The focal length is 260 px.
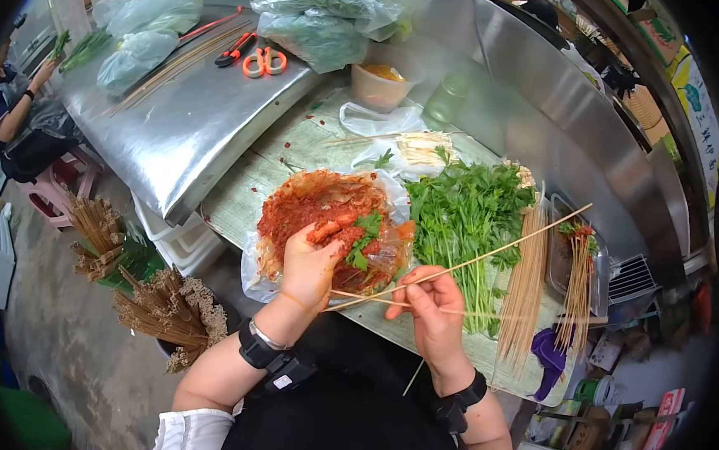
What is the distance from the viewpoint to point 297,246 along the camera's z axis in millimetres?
280

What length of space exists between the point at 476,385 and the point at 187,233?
2.818 ft

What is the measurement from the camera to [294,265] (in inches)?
10.80

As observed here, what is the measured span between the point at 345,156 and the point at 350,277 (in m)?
0.243

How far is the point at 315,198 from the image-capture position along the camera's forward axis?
42.0 centimetres

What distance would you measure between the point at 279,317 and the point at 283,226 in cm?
15.2

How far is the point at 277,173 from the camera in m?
0.453

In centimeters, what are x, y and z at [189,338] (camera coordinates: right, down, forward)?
(-44.5, 30.1, 51.4)

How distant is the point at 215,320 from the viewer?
490 mm

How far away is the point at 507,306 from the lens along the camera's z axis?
0.452 m

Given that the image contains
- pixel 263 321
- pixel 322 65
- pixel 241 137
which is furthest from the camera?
pixel 322 65

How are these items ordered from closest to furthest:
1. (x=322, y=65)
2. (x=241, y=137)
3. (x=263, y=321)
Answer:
(x=263, y=321) < (x=241, y=137) < (x=322, y=65)

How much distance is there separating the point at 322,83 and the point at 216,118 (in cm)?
32.1

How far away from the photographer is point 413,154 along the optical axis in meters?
0.488

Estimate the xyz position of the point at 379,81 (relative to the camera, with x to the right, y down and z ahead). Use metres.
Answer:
(0.045, -0.298, 0.470)

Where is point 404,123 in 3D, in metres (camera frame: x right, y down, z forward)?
(0.102, -0.224, 0.529)

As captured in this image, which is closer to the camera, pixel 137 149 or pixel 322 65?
pixel 137 149

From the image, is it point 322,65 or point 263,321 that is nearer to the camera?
point 263,321

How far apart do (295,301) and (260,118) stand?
29.7cm

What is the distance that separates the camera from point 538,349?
0.422 meters

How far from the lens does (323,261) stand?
27.3 cm

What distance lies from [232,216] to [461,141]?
0.567m
